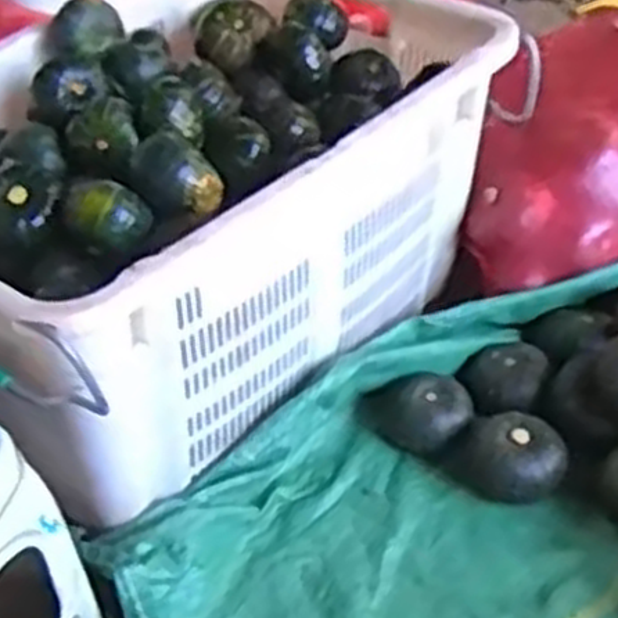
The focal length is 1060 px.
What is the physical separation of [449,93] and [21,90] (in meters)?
0.472

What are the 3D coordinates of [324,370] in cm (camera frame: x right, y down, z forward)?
(1.7, 6.5, 112.2)

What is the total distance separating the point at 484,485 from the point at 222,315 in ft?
1.107

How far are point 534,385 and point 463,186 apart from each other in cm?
23.9

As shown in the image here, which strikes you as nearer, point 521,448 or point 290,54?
point 521,448

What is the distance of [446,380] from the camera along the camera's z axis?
1.162 meters

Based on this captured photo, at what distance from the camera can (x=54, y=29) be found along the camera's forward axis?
1169 mm

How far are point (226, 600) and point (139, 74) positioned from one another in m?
0.570

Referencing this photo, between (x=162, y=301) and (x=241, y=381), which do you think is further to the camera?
(x=241, y=381)

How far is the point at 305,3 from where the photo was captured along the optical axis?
4.141 ft

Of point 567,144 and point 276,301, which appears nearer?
point 276,301

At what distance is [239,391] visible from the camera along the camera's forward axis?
3.405ft

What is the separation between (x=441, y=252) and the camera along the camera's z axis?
4.162 ft

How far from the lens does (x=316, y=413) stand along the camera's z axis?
1.104 meters

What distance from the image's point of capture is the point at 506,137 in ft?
4.155

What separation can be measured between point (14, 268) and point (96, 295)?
0.713ft

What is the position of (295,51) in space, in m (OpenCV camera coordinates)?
(-0.016, -0.280, 1.189)

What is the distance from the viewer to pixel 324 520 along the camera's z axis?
42.44 inches

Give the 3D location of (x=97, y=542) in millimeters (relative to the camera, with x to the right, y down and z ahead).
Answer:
(-199, 220, 973)

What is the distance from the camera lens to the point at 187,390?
0.974 m

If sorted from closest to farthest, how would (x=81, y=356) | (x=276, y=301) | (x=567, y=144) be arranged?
(x=81, y=356) → (x=276, y=301) → (x=567, y=144)

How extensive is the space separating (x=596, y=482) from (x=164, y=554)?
16.99 inches

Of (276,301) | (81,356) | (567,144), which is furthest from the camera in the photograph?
(567,144)
